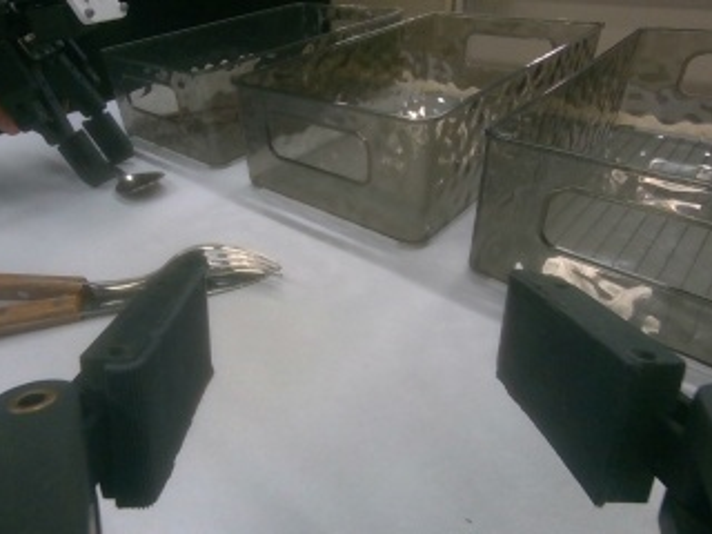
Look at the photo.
Which sits in front relative to the camera, the point at [377, 116] or the point at [70, 185]?

The point at [377, 116] is closer.

When you look at this photo, can you tell me which of the two, the point at [655, 461] or the point at [87, 274], is positioned farther away from the camera that took it?

It would be the point at [87, 274].

Is the gap between the camera and the point at [179, 423] smaller than 20 cm? Answer yes or no.

Yes.

what is distance between the point at [87, 274] and the point at [70, 185]
(in centimetres)

The distance is about 13.7 cm.

I need to know which of the point at [468, 210] and the point at [216, 490] is farther from the camera.

It would be the point at [468, 210].

How far does the point at [468, 210] sit from the point at [179, 423], in centimetres?

It's about 27.1 cm.

